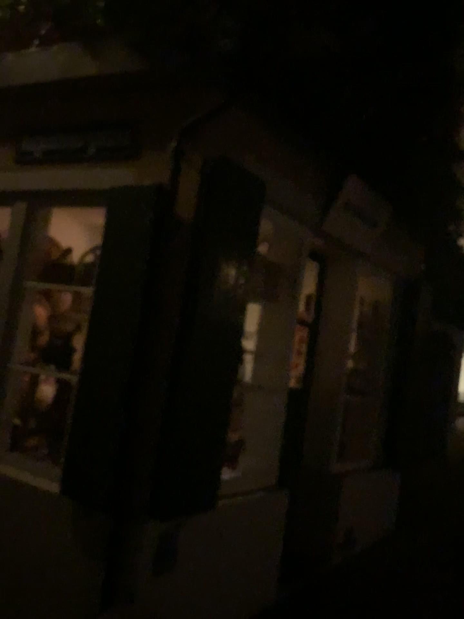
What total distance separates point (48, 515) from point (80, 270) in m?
1.30

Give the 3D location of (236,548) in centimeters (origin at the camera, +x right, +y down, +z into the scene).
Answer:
(3, 136, 291)

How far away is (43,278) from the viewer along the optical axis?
3.02 metres

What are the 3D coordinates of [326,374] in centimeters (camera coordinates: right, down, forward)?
(74, 56, 409)

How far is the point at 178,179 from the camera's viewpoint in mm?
2502

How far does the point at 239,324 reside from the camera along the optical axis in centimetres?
268

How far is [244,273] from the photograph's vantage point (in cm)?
268

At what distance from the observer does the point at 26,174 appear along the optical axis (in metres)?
3.07

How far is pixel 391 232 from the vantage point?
4.31 metres

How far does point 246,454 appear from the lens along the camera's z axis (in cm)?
344

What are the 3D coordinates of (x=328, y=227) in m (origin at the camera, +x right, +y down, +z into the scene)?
(0.67, -0.52, 3.61)

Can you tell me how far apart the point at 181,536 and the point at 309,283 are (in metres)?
2.01

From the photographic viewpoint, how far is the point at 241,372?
343cm

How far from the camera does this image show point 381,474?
14.6ft
